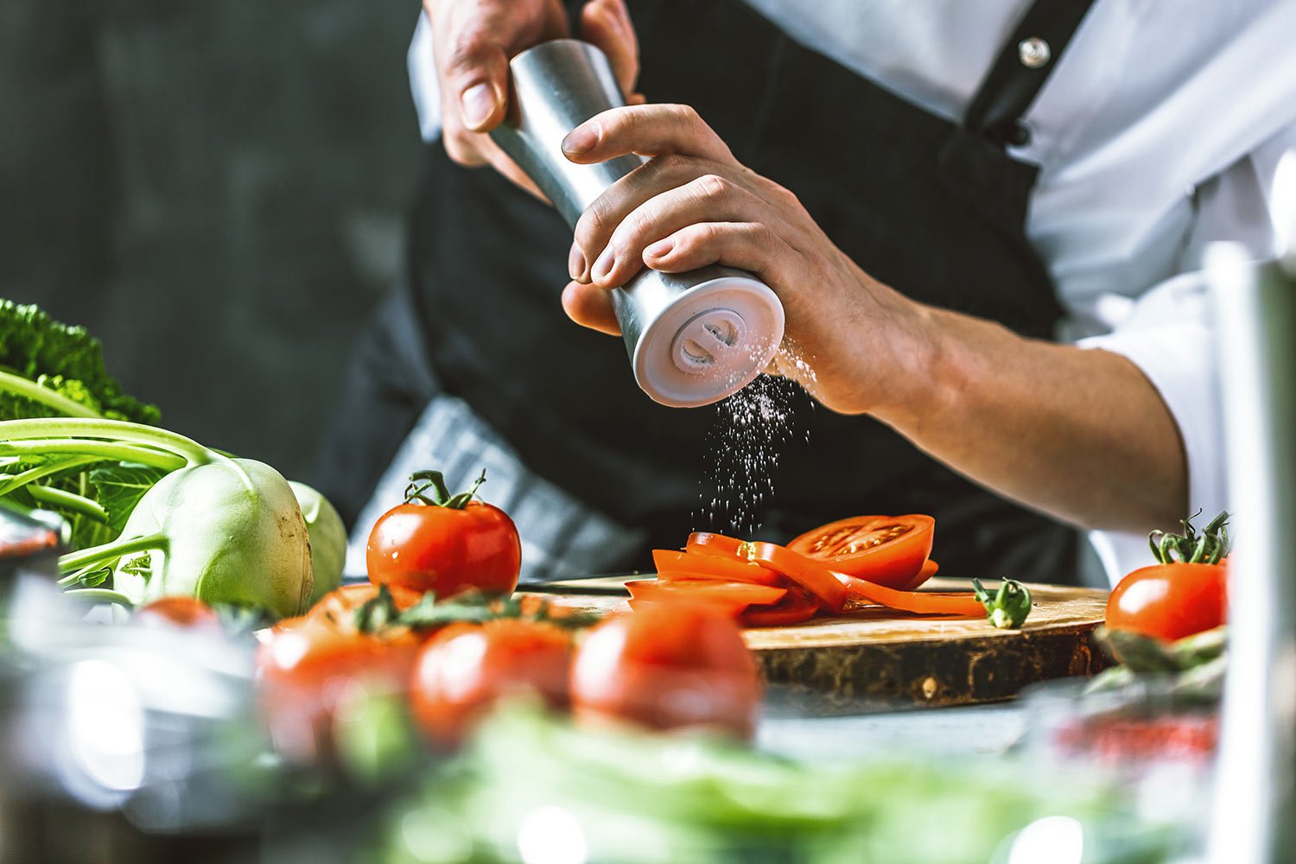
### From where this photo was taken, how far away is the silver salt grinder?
Approximately 74.4 cm

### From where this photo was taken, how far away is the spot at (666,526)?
Approximately 115.0 cm

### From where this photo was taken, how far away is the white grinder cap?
Approximately 75.3 cm

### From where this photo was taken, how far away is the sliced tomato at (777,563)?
Approximately 78.9 cm

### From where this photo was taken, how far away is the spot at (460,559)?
Approximately 77.8 cm

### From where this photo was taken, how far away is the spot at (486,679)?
Approximately 52.3 cm

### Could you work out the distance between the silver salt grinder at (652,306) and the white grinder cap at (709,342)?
Approximately 2.9 cm

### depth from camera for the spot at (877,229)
Approximately 109.8 cm

